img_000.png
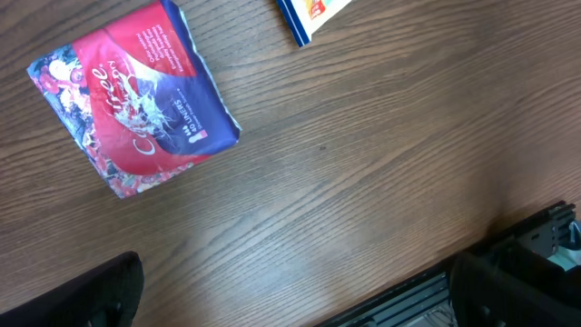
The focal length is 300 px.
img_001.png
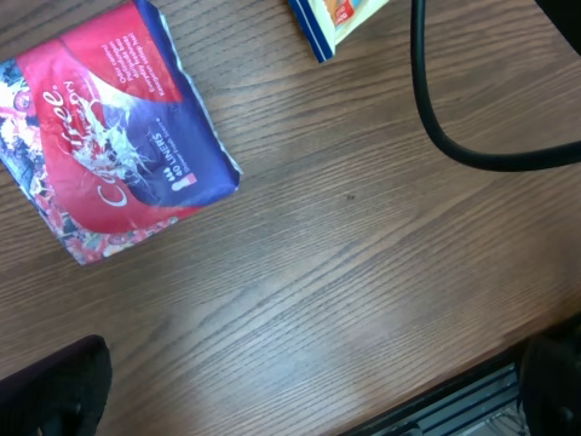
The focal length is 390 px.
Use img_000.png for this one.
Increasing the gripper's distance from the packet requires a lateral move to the right.
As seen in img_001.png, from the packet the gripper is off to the right.
